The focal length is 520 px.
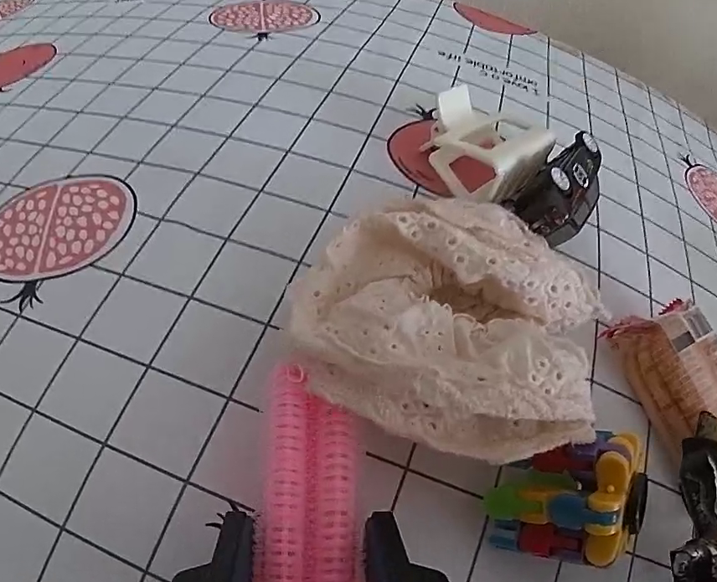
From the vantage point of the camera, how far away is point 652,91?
33.8cm

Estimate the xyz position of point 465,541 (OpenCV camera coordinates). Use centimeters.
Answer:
(3.1, 6.8, 13.1)

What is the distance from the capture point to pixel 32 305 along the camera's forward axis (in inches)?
6.04

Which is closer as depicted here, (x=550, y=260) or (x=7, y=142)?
(x=550, y=260)

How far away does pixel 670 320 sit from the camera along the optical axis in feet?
0.525

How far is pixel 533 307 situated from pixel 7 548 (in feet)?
0.529

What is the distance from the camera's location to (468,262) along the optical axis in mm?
133

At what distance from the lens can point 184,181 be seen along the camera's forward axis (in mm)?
195

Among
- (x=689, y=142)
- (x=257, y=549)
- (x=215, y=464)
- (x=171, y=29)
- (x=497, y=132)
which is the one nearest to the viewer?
(x=257, y=549)

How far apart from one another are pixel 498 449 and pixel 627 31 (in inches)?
16.75

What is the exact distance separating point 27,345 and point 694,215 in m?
0.323

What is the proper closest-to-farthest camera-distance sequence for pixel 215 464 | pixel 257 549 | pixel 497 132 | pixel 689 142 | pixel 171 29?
pixel 257 549 → pixel 215 464 → pixel 497 132 → pixel 171 29 → pixel 689 142

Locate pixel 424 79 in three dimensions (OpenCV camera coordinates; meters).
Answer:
(0.037, -0.117, 0.267)

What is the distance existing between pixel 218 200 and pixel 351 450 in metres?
0.117

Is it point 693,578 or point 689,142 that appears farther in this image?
point 689,142

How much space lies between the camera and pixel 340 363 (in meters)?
0.116

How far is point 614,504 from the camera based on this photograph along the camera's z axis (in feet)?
0.349

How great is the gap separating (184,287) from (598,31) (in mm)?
412

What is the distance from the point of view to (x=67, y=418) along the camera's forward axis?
13.3 cm

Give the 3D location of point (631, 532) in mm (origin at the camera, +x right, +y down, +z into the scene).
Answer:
(73, 58, 111)

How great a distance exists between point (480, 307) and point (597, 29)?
0.385 meters

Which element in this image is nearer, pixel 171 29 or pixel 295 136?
pixel 295 136

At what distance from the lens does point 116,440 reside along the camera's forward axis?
0.132 m
